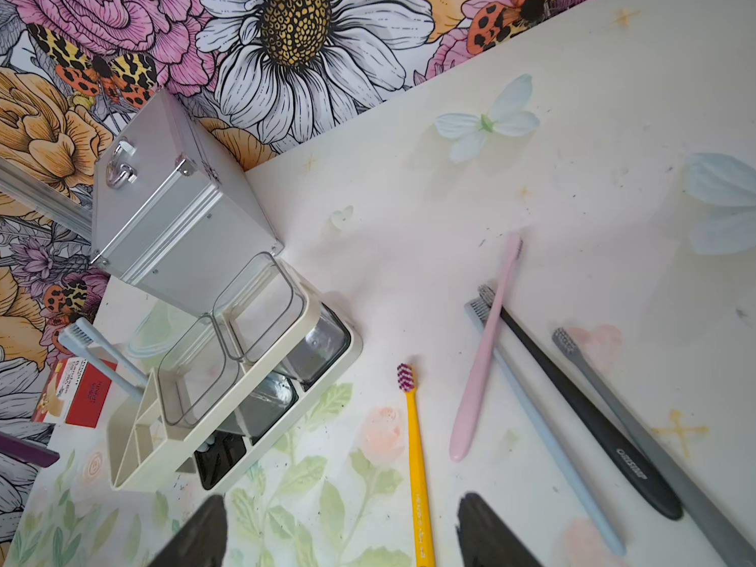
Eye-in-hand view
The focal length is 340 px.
* **the yellow toothbrush at [406, 375] left or right of hand:** Right.
* **the pink toothbrush at [467, 419] side-to-side offset:** 3.9 inches to the right.
* **the black toothbrush at [621, 450] distance from fingertips:** 8.6 inches.
* **the pink toothbrush at [467, 419] depth (from camera):** 10.7 inches.
